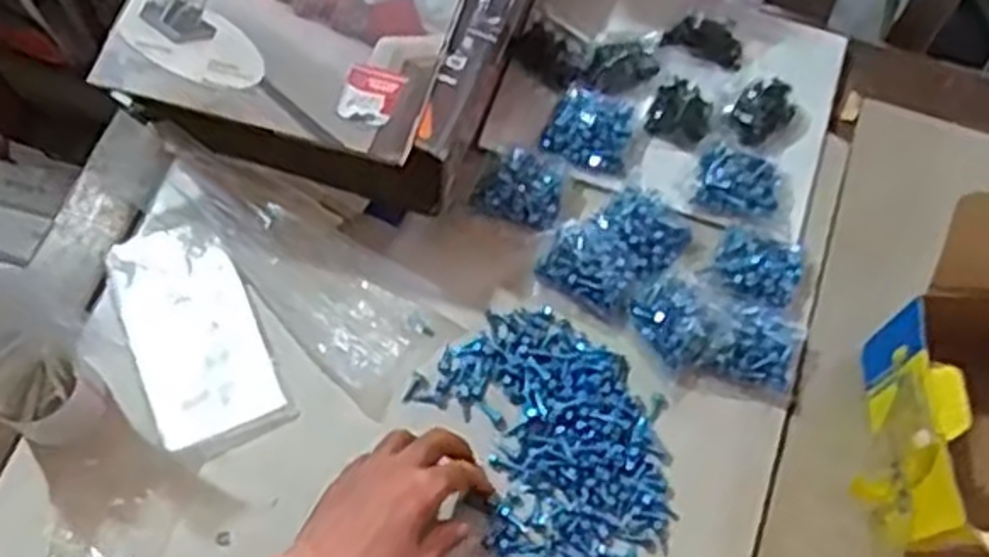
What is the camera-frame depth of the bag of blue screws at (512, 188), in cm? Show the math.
Edge pixels: (476, 182), (561, 209)
Actual size across the line of sight ≈ 6.4 cm
Size in the image = √((561 - 476)² + (209 - 182)²) = 89 px
Focal length ≈ 1000 px
Depth = focal length × actual size / size in the image = 1000 × 6.4 / 89 = 71.9 cm
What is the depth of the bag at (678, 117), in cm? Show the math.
Edge pixels: (649, 106), (709, 130)
Actual size across the line of sight ≈ 4.8 cm
Size in the image = √((709 - 649)² + (130 - 106)²) = 65 px
Depth = focal length × actual size / size in the image = 1000 × 4.8 / 65 = 73.8 cm
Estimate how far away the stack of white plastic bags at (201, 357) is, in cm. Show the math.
Edge pixels: (147, 233), (236, 445)
Actual size across the line of sight ≈ 15.6 cm
Size in the image = √((236 - 147)² + (445 - 233)²) = 230 px
Depth = focal length × actual size / size in the image = 1000 × 15.6 / 230 = 67.8 cm
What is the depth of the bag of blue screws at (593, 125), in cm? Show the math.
Edge pixels: (549, 118), (632, 143)
Actual size across the line of sight ≈ 6.4 cm
Size in the image = √((632 - 549)² + (143 - 118)²) = 87 px
Depth = focal length × actual size / size in the image = 1000 × 6.4 / 87 = 73.6 cm
